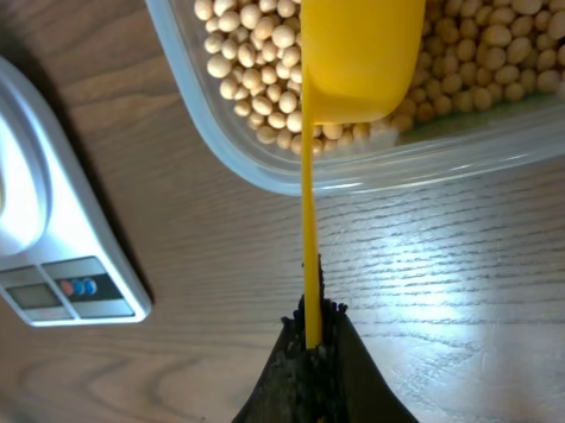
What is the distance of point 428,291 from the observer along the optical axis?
0.667 feet

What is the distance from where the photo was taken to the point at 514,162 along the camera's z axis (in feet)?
0.323

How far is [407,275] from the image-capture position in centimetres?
20.5

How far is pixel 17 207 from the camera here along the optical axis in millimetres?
260

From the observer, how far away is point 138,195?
26.4cm

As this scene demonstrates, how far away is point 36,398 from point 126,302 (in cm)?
28.0

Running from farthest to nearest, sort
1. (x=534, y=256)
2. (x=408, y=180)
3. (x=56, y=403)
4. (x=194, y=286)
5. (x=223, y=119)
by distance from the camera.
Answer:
1. (x=56, y=403)
2. (x=194, y=286)
3. (x=534, y=256)
4. (x=223, y=119)
5. (x=408, y=180)

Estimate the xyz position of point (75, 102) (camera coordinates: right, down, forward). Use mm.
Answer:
(-133, -70, 255)

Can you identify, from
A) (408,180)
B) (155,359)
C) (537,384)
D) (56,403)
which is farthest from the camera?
(56,403)

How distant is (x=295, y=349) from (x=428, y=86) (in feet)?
0.321

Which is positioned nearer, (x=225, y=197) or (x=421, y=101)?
(x=421, y=101)

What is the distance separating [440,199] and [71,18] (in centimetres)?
23.2

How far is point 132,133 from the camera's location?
0.245m

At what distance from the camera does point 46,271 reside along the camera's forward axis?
30.5cm

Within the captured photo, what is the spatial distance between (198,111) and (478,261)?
14.9cm

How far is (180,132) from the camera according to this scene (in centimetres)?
23.0

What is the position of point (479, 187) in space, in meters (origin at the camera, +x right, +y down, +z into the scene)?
(0.092, -0.011, 0.174)

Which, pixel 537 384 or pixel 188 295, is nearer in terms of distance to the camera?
pixel 537 384

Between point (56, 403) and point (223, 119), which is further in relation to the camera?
point (56, 403)

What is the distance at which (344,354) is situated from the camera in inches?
2.78

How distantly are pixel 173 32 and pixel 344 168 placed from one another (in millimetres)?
71

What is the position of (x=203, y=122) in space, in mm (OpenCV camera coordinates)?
(-27, -30, 133)

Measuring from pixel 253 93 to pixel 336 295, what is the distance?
0.446ft
